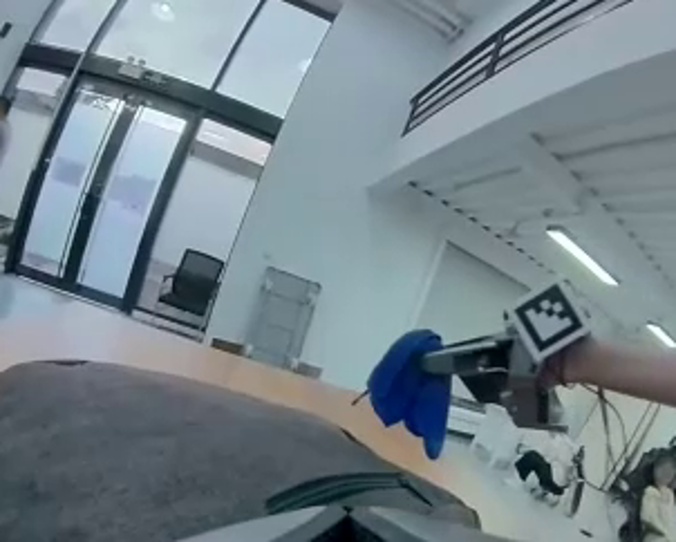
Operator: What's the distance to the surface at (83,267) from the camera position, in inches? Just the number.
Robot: 136.9
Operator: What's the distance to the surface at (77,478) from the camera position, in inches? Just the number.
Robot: 4.2
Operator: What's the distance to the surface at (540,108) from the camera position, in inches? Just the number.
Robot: 66.6
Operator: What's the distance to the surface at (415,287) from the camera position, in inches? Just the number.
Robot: 165.6
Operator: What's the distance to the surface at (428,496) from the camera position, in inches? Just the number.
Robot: 9.5
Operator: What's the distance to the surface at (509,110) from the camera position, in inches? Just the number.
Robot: 73.5
